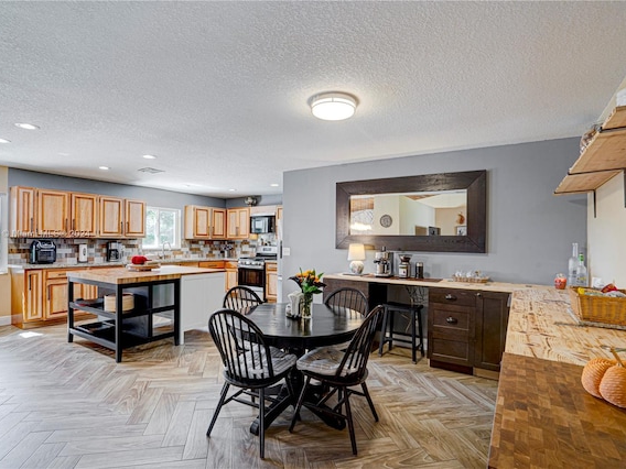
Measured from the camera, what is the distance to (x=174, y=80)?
229 centimetres

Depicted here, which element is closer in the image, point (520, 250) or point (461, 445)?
point (461, 445)

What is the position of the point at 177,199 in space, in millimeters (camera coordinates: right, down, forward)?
(-2910, -745, 7464)

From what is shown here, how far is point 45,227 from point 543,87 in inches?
245

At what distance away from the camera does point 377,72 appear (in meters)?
2.18

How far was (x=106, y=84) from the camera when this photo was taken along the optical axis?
7.64 feet

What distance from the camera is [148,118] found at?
9.81 feet

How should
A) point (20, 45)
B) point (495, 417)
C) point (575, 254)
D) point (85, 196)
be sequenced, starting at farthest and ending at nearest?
1. point (85, 196)
2. point (575, 254)
3. point (20, 45)
4. point (495, 417)

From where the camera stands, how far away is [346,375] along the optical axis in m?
2.23

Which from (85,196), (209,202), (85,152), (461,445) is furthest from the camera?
(209,202)

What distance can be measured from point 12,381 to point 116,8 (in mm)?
3302

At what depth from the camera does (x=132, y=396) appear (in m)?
2.83

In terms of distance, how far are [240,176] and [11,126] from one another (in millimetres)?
3011

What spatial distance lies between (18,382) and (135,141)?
2504 millimetres

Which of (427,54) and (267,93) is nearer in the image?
(427,54)

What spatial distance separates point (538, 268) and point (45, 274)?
20.5ft

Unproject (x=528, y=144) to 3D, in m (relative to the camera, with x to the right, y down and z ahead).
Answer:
(2.19, -0.92, 3.66)

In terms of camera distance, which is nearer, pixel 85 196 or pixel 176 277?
pixel 176 277

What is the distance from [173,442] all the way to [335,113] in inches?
98.1

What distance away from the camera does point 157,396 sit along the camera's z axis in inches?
112

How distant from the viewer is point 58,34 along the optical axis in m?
1.76

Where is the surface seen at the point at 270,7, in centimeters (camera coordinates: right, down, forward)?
(-19, -102, 156)

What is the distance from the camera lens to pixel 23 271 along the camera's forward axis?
4.78 m
